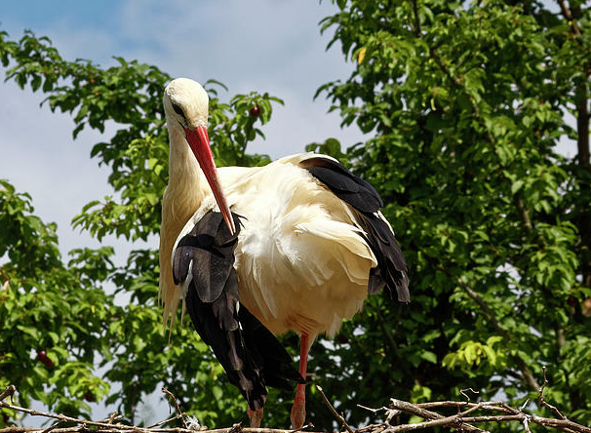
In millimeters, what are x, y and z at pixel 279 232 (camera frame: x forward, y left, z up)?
(3523, 58, -58)

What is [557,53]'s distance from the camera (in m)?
6.81

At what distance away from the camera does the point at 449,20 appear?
6169 millimetres

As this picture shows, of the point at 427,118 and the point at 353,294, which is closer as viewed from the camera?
the point at 353,294

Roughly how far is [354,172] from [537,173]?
129cm

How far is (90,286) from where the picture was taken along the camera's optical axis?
668cm

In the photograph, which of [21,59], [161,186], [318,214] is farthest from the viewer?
[21,59]

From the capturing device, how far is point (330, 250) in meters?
3.45

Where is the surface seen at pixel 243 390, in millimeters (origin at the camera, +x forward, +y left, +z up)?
(3543, 190, -633)

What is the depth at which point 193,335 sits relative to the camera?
572cm

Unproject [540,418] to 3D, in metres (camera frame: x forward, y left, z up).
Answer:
(2.63, -0.66, -0.55)

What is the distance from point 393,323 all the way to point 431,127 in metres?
1.31

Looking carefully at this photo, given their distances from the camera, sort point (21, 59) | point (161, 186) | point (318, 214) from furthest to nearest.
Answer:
point (21, 59) → point (161, 186) → point (318, 214)

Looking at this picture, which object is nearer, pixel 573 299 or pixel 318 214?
pixel 318 214

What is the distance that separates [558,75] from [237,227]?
12.8 feet

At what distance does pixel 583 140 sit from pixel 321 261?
4.56m

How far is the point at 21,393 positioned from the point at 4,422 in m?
0.37

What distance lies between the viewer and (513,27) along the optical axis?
249 inches

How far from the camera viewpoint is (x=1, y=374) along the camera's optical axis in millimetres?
5563

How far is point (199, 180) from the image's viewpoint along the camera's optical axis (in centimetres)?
403

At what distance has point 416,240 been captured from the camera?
5945mm

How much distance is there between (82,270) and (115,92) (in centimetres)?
125

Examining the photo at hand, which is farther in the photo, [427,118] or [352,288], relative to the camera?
[427,118]
